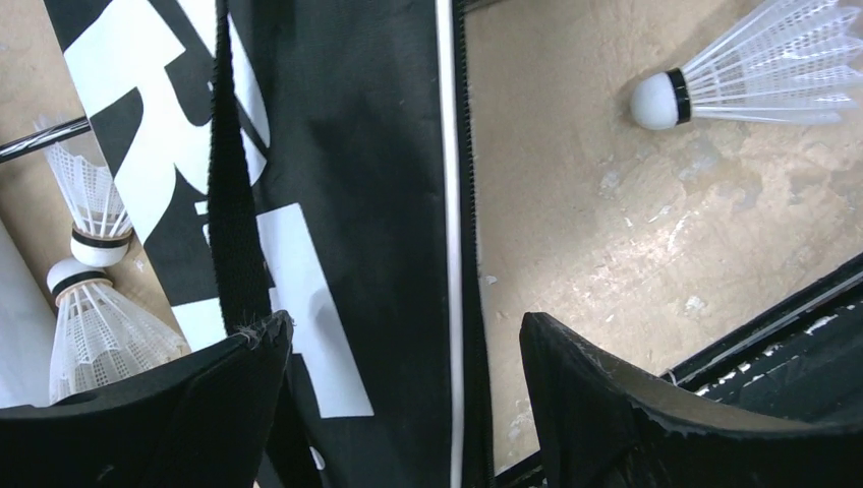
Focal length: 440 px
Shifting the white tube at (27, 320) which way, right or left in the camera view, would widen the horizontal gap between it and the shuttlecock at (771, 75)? left
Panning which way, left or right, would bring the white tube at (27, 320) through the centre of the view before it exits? left
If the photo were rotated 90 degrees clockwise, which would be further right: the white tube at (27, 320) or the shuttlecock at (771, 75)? the shuttlecock
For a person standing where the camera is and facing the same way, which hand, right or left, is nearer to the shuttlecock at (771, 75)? right
